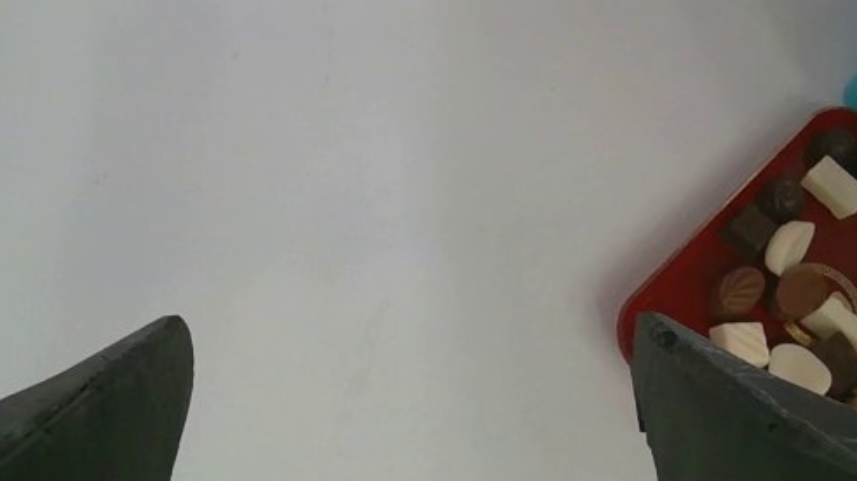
Q: If the image were mirrored left to right before planning, on which side, left or right, would the chocolate seen at (x=739, y=284) appear?
A: left
Q: Camera's-eye view: which sideways move, right or left, would carry the gripper clear of the chocolate seen at (x=739, y=284)?
A: left
